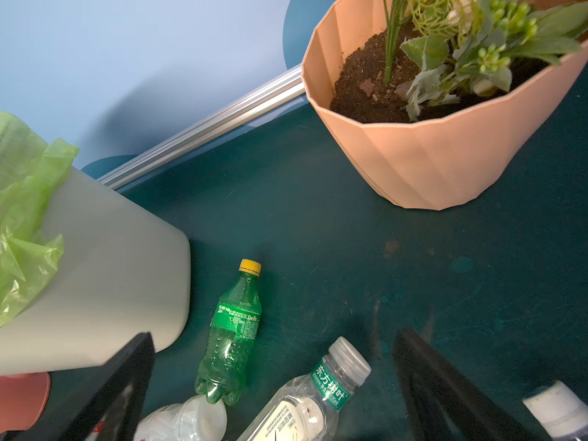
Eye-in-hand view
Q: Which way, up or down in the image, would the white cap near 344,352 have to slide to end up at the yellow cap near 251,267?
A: up
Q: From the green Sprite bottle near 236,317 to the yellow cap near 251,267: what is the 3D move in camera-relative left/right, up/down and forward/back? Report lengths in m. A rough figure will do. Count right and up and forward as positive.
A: 0.02, 0.05, 0.03
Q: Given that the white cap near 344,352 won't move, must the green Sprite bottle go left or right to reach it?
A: right
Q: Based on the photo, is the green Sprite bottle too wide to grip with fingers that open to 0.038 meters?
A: yes
